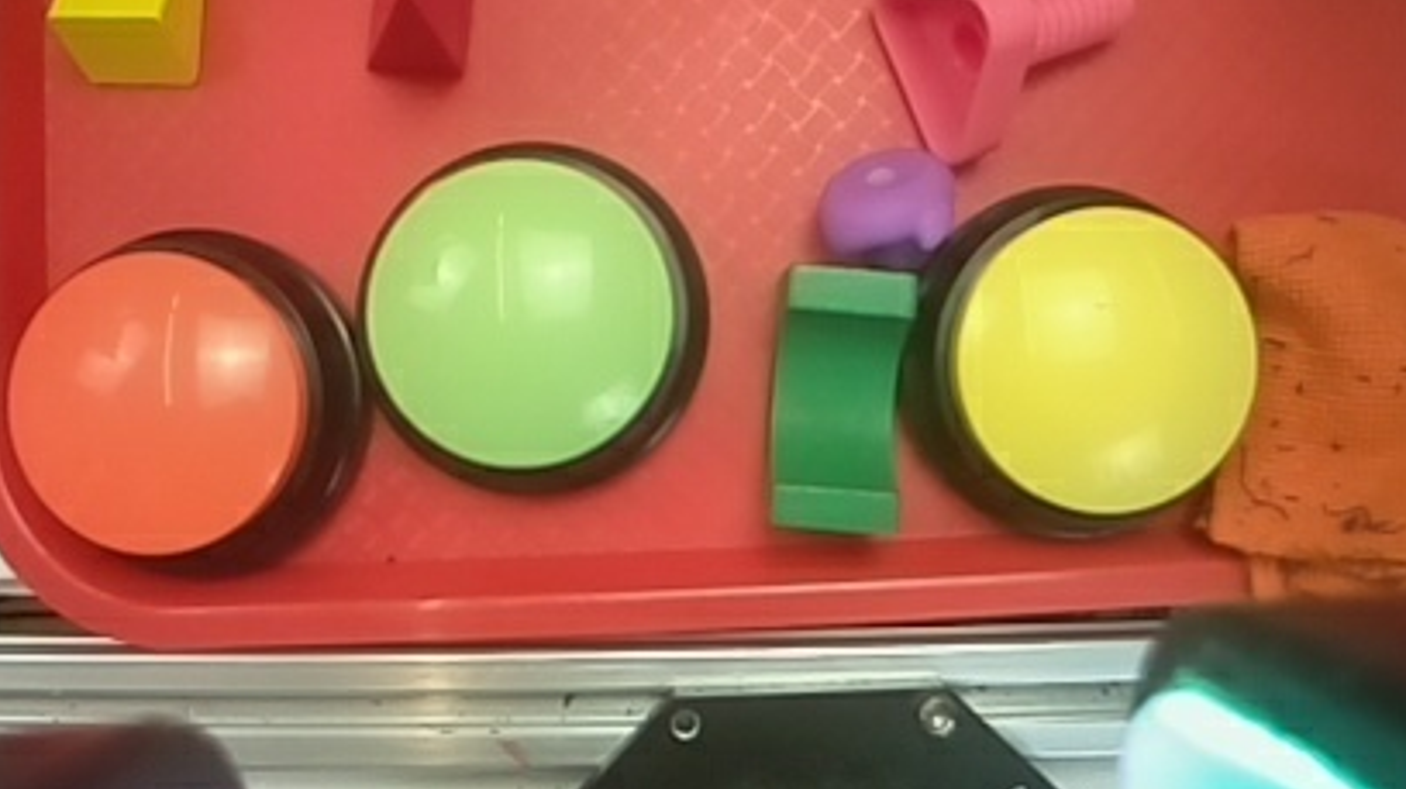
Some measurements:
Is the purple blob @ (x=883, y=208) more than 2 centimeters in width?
yes

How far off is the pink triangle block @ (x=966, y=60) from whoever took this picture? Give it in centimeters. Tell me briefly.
Seen from the camera, the pink triangle block @ (x=966, y=60) lies at a depth of 27.2 centimeters.

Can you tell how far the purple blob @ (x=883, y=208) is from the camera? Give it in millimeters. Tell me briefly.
In camera coordinates, the purple blob @ (x=883, y=208) has a depth of 269 millimeters.

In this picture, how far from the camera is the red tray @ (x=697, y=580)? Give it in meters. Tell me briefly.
The red tray @ (x=697, y=580) appears at a camera distance of 0.285 meters.

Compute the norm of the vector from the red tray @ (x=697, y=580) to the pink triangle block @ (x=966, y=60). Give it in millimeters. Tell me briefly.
The distance of the red tray @ (x=697, y=580) from the pink triangle block @ (x=966, y=60) is about 143 millimeters.

